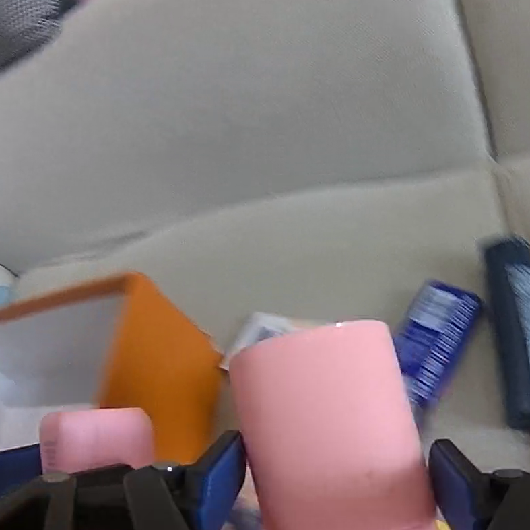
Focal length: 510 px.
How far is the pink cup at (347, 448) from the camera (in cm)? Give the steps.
True size ≈ 4.2 cm
Edges: (251, 471), (416, 432)
Size in pixels = √((416 - 251)² + (471 - 432)²) = 170 px
Depth = focal length × true size / size in pixels = 510 × 4.2 / 170 = 12.6 cm
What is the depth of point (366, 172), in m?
0.450
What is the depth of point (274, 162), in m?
0.472
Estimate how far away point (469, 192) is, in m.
0.404
